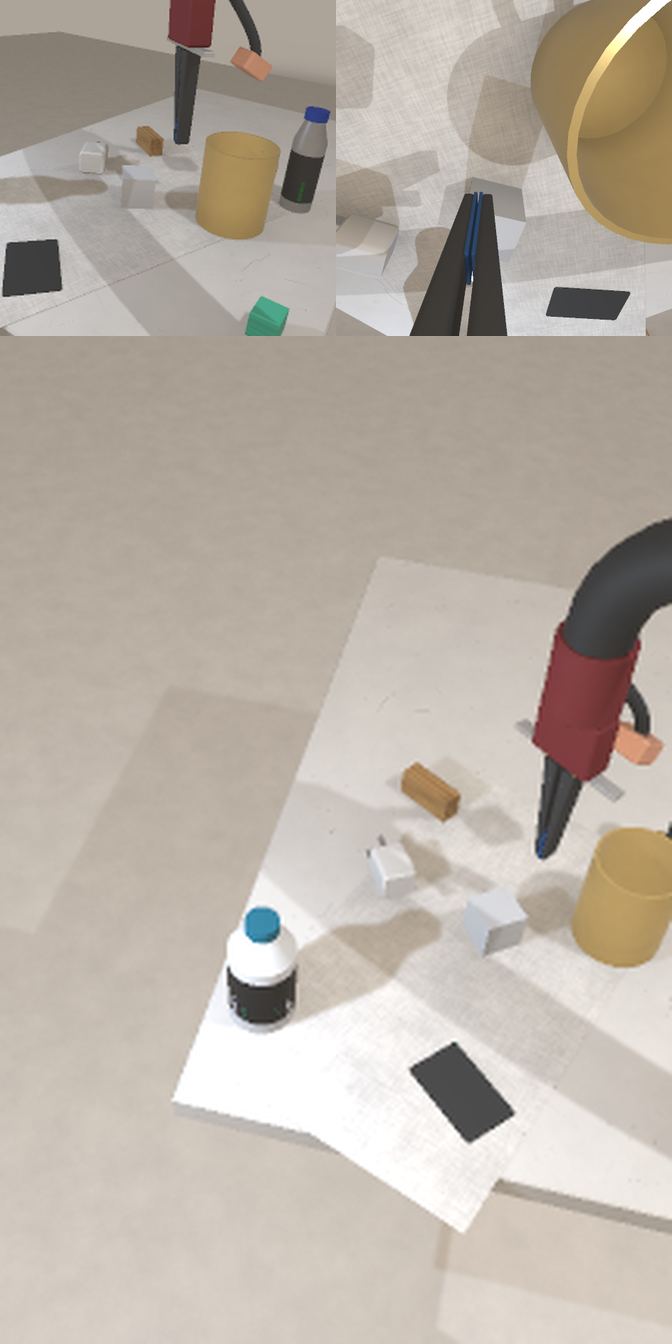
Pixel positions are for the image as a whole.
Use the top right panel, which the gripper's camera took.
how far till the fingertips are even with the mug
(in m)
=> 0.078 m
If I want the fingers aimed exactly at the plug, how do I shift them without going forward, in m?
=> 0.104 m left, 0.077 m down
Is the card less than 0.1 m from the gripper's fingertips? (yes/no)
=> No
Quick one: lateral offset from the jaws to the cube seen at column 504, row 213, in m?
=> 0.013 m right
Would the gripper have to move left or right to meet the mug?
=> Right
